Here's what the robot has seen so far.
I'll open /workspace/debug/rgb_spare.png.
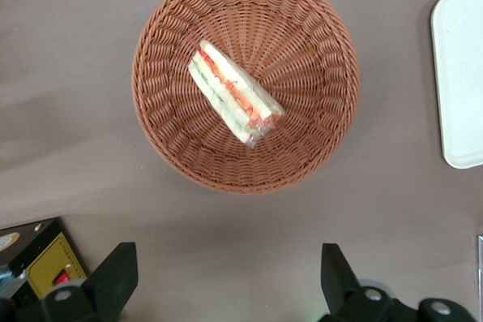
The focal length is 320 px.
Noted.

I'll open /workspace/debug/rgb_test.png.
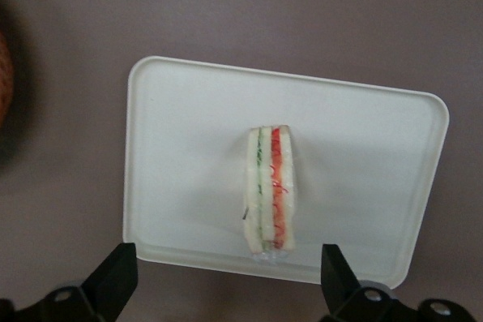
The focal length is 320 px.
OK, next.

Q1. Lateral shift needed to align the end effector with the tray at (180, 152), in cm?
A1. left: 8.0 centimeters

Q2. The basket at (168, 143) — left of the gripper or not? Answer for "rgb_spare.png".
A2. yep

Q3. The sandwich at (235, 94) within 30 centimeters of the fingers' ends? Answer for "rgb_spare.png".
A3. yep

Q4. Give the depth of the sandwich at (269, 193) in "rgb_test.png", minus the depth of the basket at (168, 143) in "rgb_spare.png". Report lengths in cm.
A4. -11.1 centimeters

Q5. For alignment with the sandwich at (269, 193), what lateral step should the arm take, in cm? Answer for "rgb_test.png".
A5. right: 2.8 centimeters

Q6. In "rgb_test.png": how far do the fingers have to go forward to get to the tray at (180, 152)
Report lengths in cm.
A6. 23.6 centimeters

